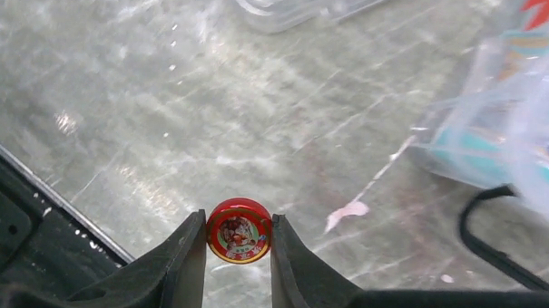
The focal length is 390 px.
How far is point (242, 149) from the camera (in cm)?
26.3
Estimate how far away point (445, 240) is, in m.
0.265
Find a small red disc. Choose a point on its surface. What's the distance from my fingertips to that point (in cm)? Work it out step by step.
Where the fingertips would meet: at (238, 222), depth ≈ 14.9 cm
Small red disc: at (240, 217), depth ≈ 14.4 cm
Forward = object depth - fingertip depth = 14.4 - 14.9 = -0.5 cm
Right of the fingertips ≈ 0.1 cm
Down from the fingertips ≈ -0.2 cm
Straight-line distance = √(forward² + right² + down²) = √((-0.5)² + 0.1² + (-0.2)²) = 0.5 cm
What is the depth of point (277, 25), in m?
0.254
